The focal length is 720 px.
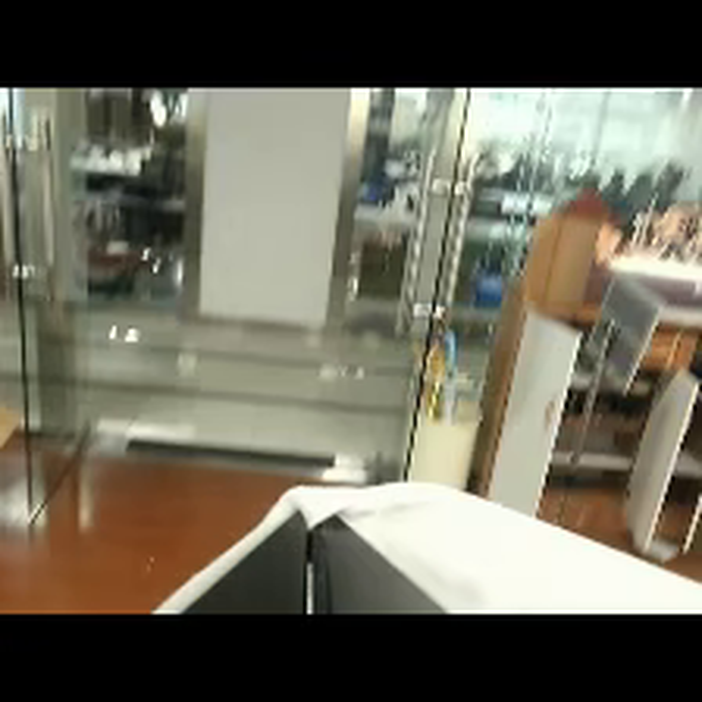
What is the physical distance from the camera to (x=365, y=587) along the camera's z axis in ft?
0.47

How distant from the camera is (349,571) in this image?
15.1 cm

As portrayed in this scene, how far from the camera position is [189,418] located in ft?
5.72
